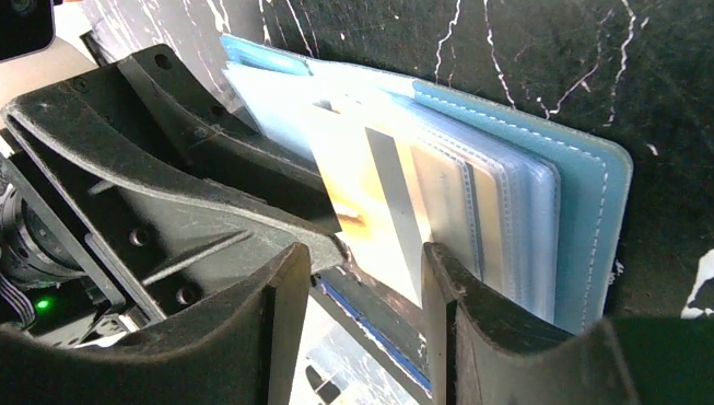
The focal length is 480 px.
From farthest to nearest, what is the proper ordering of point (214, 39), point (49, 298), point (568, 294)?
point (49, 298), point (214, 39), point (568, 294)

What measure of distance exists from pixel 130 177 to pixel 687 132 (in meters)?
0.164

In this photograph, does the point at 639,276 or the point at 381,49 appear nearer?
the point at 639,276

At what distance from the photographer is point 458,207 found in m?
0.124

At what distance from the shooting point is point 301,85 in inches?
6.13

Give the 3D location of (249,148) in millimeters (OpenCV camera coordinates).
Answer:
(-43, -22, 194)

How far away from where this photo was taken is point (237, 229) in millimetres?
176

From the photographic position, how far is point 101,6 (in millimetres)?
404

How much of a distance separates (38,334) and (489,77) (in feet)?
0.895

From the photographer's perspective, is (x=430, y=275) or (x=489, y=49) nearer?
(x=489, y=49)

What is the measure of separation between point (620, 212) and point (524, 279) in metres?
0.039

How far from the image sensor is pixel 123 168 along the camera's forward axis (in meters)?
0.171

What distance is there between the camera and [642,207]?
0.298ft

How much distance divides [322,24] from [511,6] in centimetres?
7.2

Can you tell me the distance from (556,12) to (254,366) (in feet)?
0.276

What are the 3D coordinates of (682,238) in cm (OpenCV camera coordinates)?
(6.3, 0.7, 8.7)

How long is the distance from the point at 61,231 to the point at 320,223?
0.099 m

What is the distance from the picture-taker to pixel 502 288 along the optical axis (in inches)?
5.23

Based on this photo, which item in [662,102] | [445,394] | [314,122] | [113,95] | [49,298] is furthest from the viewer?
[49,298]

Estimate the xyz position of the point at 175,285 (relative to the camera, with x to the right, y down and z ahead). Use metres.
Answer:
(-0.072, 0.033, 0.195)

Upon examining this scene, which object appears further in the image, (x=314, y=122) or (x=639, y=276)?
(x=314, y=122)

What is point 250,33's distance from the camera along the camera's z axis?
0.193 meters

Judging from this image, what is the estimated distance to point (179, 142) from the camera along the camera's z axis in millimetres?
199
